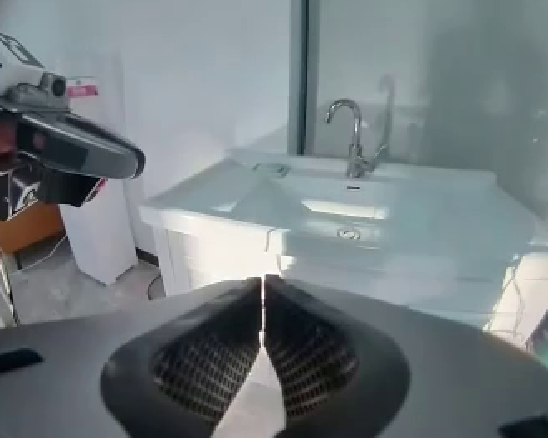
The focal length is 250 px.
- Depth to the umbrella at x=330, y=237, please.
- No umbrella in view
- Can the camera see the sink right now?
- Yes
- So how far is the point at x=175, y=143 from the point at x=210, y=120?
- 22.5cm
